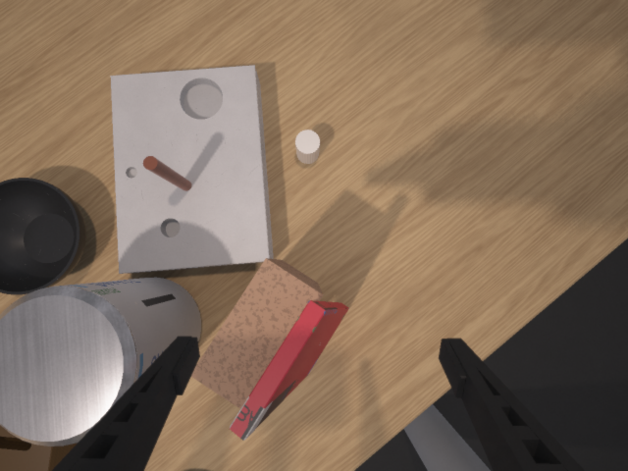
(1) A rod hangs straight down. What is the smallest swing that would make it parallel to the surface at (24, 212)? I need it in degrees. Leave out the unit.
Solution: 54
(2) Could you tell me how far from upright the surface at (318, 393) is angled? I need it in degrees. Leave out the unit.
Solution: 90
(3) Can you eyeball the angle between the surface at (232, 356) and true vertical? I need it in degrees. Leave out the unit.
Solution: 90
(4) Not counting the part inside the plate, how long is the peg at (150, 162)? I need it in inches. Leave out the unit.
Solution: 2.3
